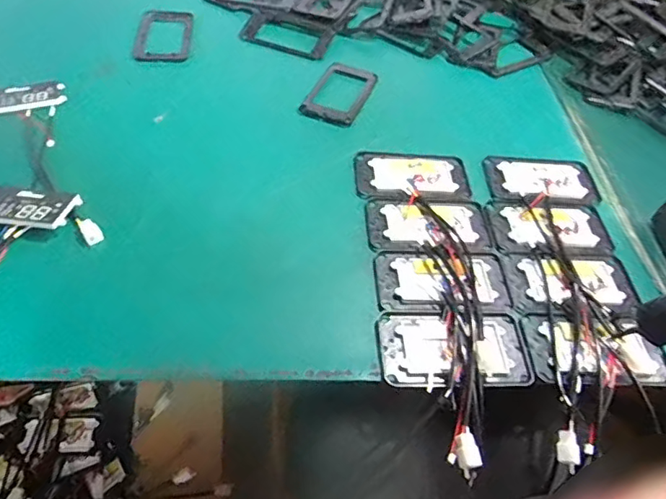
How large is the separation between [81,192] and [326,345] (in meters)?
0.37

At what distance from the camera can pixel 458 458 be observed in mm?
510

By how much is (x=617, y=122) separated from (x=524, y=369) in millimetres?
542

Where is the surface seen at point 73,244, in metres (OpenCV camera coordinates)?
(-0.305, -0.006, 0.620)

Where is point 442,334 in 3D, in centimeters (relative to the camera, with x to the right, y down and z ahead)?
(12.1, 9.4, 58.3)

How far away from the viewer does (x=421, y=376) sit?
1.795 ft

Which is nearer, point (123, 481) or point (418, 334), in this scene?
point (418, 334)

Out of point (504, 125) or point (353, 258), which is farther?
point (504, 125)

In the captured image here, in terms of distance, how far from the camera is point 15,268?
59.3cm

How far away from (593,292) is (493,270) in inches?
4.81

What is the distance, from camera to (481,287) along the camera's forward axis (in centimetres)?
62.7

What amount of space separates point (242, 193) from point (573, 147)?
533 millimetres

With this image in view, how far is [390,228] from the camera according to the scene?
2.219 feet

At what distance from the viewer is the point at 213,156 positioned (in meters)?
0.74

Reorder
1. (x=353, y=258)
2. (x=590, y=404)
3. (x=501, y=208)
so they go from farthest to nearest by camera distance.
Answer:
(x=501, y=208), (x=353, y=258), (x=590, y=404)

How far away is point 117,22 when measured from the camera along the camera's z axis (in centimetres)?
93.9

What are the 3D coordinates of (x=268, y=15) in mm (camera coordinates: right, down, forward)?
(-121, -440, 990)

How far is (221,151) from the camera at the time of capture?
745 mm

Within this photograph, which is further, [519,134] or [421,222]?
[519,134]

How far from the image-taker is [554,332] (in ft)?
1.97

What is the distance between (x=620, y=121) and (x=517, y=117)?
0.18 metres

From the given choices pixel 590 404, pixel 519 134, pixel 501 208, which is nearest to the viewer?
pixel 590 404

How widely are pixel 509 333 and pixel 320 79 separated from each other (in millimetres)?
531
